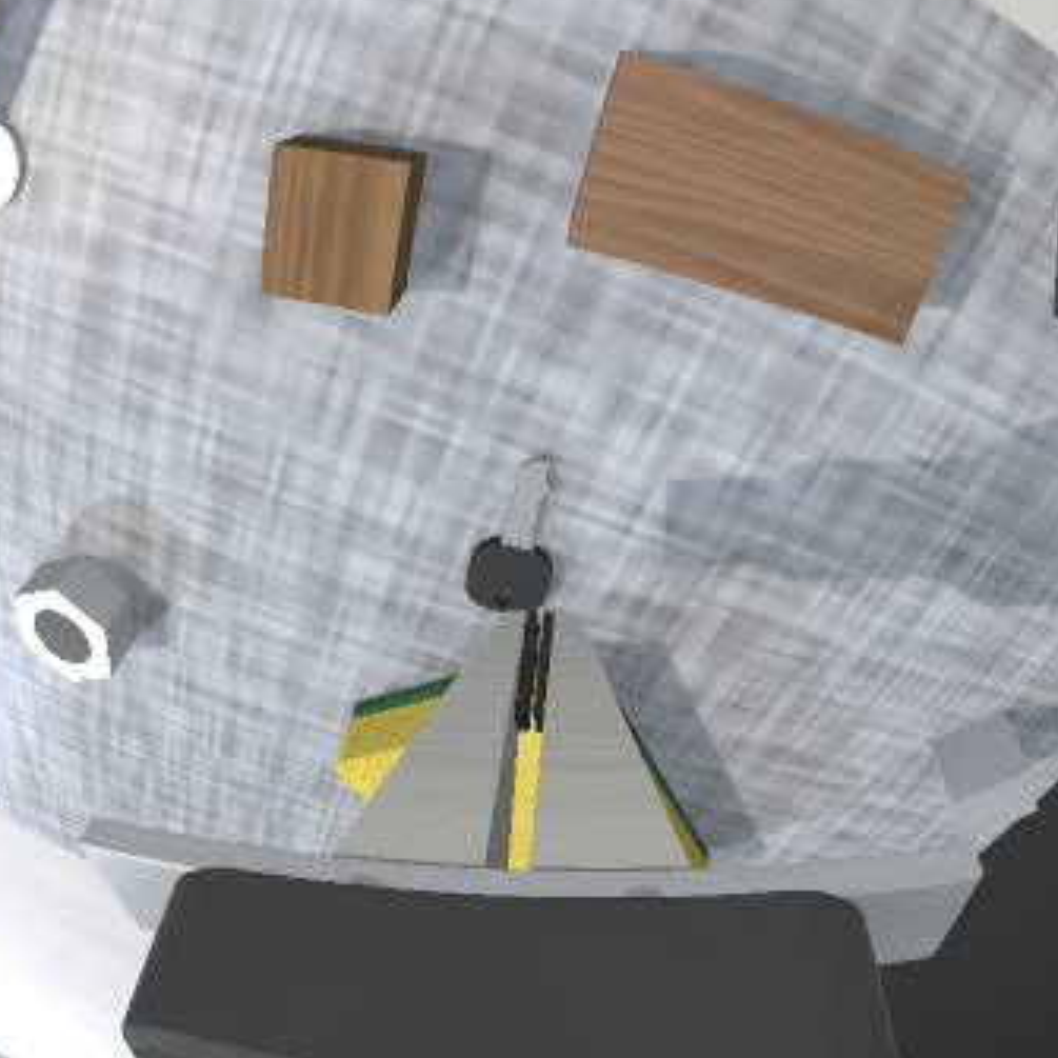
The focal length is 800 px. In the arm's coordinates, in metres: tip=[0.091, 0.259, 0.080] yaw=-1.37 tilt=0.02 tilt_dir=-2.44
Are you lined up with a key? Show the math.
Key: at (513, 551)
Where the gripper would land: (551, 511)
Error right in the picture: about -0.009 m
Error up in the picture: about -0.009 m
Picture right, in the arm's axes = (cos(yaw), sin(yaw)) = (cos(-1.37), sin(-1.37)) = (0.199, -0.980)
Picture up, in the arm's axes = (-sin(yaw), cos(yaw)) = (0.980, 0.199)
Move = error right * picture right + error up * picture up = -0.009 * (0.199, -0.980) + (-0.009) * (0.980, 0.199) = (-0.011, 0.007) m
Goal = tip + move = (0.091, 0.259) + (-0.011, 0.007) = (0.080, 0.266) m
Length of the move = sqrt((-0.011)^2 + 0.007^2) = 0.013 m
Lined up (within 0.02 m)? 0.013 < 0.02, so yes
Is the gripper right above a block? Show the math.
Block: at (339, 222)
Where the gripper would land: (551, 511)
Error right in the picture: about -0.036 m
Error up in the picture: about 0.073 m
Picture right, in the arm's axes = (cos(yaw), sin(yaw)) = (cos(-1.37), sin(-1.37)) = (0.199, -0.980)
Picture up, in the arm's axes = (-sin(yaw), cos(yaw)) = (0.980, 0.199)
Move = error right * picture right + error up * picture up = -0.036 * (0.199, -0.980) + 0.073 * (0.980, 0.199) = (0.064, 0.050) m
Goal = tip + move = (0.091, 0.259) + (0.064, 0.050) = (0.155, 0.309) m
Length of the move = sqrt(0.064^2 + 0.050^2) = 0.081 m
Lined up (within 0.02 m)? 0.081 >= 0.02, so no
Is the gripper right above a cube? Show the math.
Cube: at (983, 775)
Where the gripper would land: (551, 511)
Error right in the picture: about 0.127 m
Error up in the picture: about -0.085 m
Picture right, in the arm's axes = (cos(yaw), sin(yaw)) = (cos(-1.37), sin(-1.37)) = (0.199, -0.980)
Picture up, in the arm's axes = (-sin(yaw), cos(yaw)) = (0.980, 0.199)
Move = error right * picture right + error up * picture up = 0.127 * (0.199, -0.980) + (-0.085) * (0.980, 0.199) = (-0.058, -0.141) m
Goal = tip + move = (0.091, 0.259) + (-0.058, -0.141) = (0.033, 0.118) m
Length of the move = sqrt((-0.058)^2 + (-0.141)^2) = 0.152 m
Lined up (within 0.02 m)? 0.152 >= 0.02, so no
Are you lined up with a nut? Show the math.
Nut: at (86, 604)
Where the gripper would land: (551, 511)
Error right in the picture: about -0.130 m
Error up in the picture: about -0.023 m
Picture right, in the arm's axes = (cos(yaw), sin(yaw)) = (cos(-1.37), sin(-1.37)) = (0.199, -0.980)
Picture up, in the arm's axes = (-sin(yaw), cos(yaw)) = (0.980, 0.199)
Move = error right * picture right + error up * picture up = -0.130 * (0.199, -0.980) + (-0.023) * (0.980, 0.199) = (-0.048, 0.123) m
Goal = tip + move = (0.091, 0.259) + (-0.048, 0.123) = (0.043, 0.382) m
Length of the move = sqrt((-0.048)^2 + 0.123^2) = 0.132 m
Lined up (within 0.02 m)? 0.132 >= 0.02, so no
